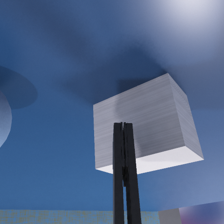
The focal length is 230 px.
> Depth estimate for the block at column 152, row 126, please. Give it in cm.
The camera is 15 centimeters from the block at column 152, row 126.
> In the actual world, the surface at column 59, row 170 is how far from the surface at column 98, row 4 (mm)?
Straight line: 305 millimeters.
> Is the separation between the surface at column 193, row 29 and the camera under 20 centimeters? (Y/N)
Y
